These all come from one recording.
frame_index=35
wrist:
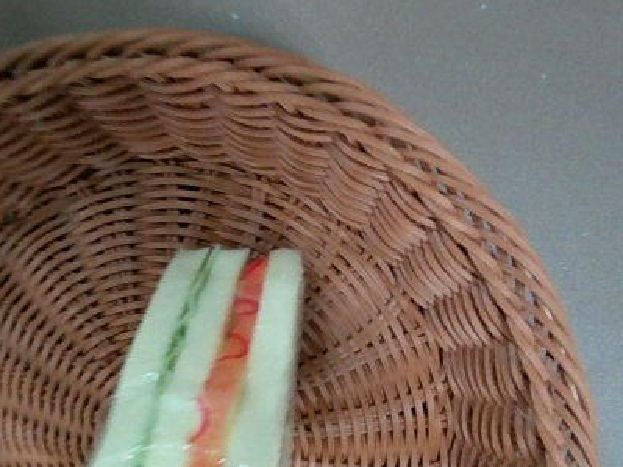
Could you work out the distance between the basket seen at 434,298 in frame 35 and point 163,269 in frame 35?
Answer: 9.9 centimeters
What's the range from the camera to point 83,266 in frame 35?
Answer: 22.8 centimeters
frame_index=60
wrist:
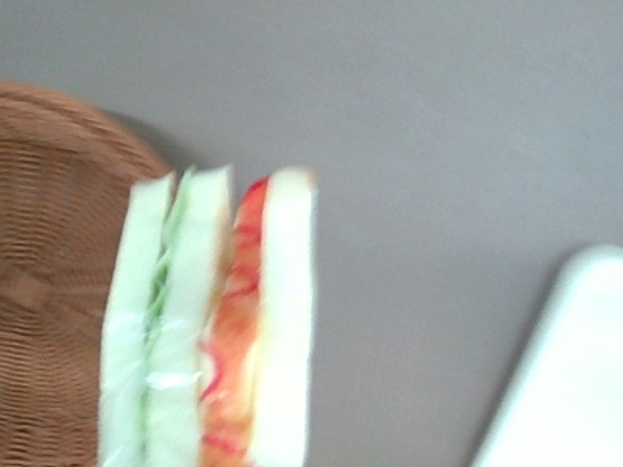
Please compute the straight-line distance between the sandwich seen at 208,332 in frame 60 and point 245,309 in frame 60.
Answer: 1.0 centimeters
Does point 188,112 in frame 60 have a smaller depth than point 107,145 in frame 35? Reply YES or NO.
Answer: NO
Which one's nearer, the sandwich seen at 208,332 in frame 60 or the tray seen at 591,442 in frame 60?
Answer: the sandwich
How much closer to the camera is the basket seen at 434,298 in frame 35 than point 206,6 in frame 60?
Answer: 21.6 centimeters
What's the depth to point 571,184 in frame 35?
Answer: 22.9 centimeters
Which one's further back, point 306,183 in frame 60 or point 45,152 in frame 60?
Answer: point 45,152 in frame 60
